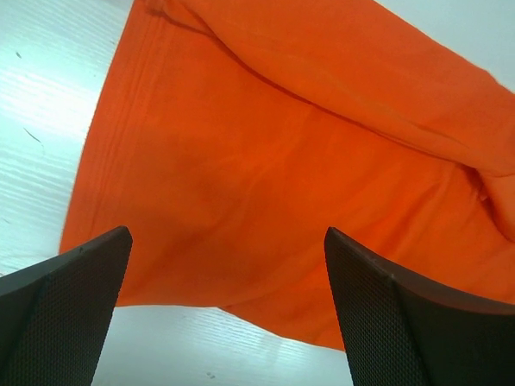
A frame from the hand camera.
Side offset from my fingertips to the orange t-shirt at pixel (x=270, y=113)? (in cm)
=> 3.3 right
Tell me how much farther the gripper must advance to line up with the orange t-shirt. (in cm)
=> 16.9
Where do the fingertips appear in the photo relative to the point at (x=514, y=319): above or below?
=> above
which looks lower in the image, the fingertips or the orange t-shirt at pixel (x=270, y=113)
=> the fingertips
